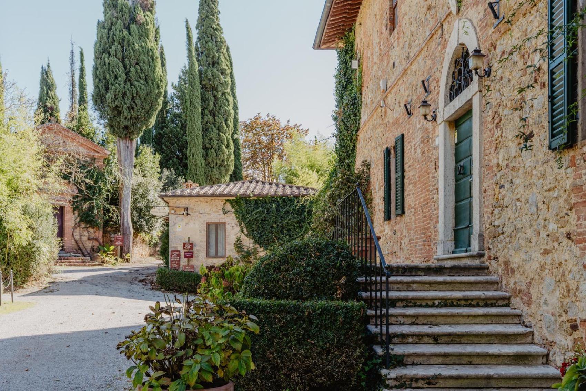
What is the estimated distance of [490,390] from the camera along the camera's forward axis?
403cm

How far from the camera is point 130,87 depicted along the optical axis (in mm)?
21203

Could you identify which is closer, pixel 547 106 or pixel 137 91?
pixel 547 106

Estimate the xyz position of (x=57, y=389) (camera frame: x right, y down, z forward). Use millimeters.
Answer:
(-2596, 2132, 5391)

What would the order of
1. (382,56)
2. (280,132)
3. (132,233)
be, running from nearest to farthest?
(382,56), (132,233), (280,132)

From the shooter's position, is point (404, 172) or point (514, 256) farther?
point (404, 172)

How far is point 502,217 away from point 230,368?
10.7 ft

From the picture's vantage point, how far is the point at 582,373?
9.24 ft

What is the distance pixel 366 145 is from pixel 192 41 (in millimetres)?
19975

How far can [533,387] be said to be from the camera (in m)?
4.07

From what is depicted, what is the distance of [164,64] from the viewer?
25234mm

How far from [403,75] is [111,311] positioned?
26.7 ft

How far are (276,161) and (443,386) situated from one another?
27766 millimetres

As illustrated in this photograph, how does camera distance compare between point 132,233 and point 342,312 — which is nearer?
point 342,312

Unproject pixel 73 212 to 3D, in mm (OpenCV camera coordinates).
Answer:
(-10529, 795, 23547)

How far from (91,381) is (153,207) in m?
20.5

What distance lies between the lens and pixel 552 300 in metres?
4.18

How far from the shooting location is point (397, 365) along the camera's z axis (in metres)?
4.32

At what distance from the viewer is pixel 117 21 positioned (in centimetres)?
2136

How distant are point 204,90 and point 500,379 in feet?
83.0

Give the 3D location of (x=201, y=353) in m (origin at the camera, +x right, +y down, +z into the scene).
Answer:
(-0.67, 1.16, 3.59)

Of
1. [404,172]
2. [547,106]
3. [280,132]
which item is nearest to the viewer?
[547,106]

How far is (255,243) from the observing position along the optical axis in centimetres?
1719
